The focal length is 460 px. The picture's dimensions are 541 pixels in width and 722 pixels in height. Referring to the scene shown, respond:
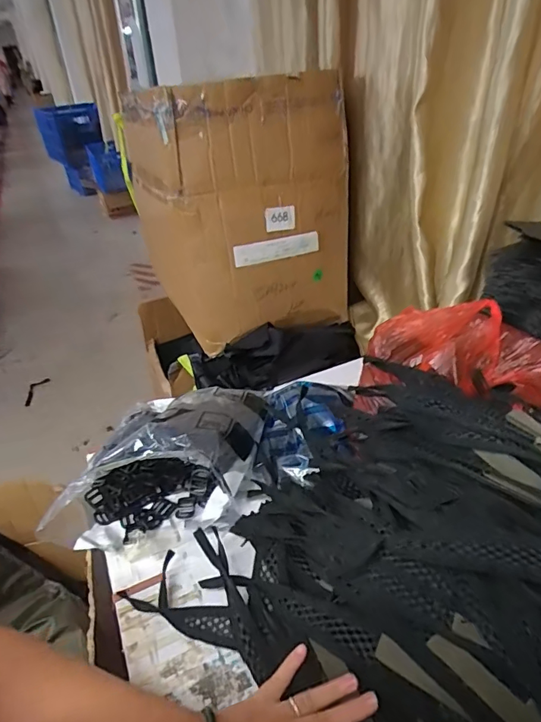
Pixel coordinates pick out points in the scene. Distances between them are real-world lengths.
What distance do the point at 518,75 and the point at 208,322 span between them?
79.4 centimetres

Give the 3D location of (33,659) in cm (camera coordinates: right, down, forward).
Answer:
(-18.8, 23.7, 36.9)

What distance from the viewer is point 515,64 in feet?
2.383

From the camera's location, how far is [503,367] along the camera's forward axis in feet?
1.998

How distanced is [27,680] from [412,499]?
1.191 feet

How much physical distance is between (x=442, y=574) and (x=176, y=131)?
90.4 centimetres

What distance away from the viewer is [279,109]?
0.950m

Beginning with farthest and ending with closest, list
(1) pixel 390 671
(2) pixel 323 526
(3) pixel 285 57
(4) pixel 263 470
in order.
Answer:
(3) pixel 285 57 > (4) pixel 263 470 > (2) pixel 323 526 > (1) pixel 390 671

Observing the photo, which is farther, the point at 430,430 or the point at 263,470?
the point at 263,470

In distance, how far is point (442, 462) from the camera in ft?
1.615

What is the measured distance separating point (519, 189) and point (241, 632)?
0.910 m

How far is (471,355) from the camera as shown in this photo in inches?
24.14

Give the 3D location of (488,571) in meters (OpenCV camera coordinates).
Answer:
(0.187, 0.181, 0.400)

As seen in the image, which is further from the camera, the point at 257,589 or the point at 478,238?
the point at 478,238

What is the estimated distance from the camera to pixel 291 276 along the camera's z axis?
43.89 inches

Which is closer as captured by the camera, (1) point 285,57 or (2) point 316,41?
(2) point 316,41

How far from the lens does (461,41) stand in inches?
34.83

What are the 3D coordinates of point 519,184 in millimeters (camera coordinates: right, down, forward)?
(483, -342, 903)

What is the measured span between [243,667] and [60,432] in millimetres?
1718

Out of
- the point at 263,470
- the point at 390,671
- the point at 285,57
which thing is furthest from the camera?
the point at 285,57

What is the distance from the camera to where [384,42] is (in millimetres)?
1016

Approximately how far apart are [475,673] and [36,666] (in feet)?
1.155

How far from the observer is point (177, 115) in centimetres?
92.5
